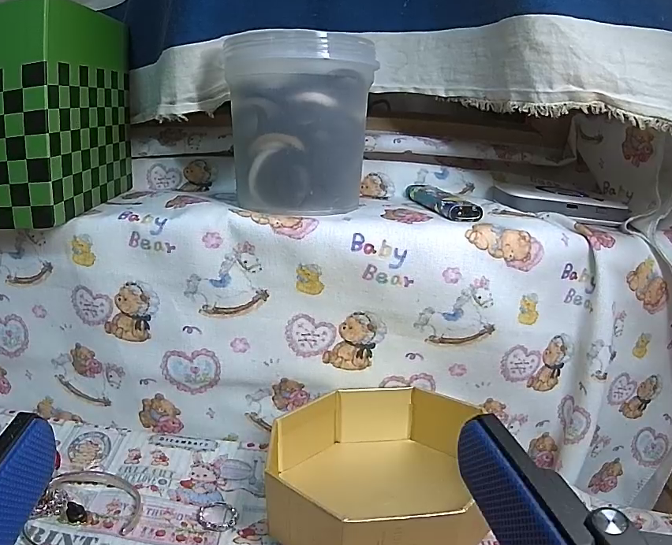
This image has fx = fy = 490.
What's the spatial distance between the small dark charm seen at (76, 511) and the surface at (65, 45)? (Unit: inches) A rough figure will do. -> 10 inches.
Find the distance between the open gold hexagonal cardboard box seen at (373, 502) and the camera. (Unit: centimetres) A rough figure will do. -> 23 centimetres.
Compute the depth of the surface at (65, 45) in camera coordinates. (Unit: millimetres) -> 214 millimetres.
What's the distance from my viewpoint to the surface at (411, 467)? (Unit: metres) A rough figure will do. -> 0.26 metres.
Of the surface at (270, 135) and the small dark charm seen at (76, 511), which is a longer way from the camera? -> The surface at (270, 135).
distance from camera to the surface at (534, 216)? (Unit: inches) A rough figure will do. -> 11 inches.
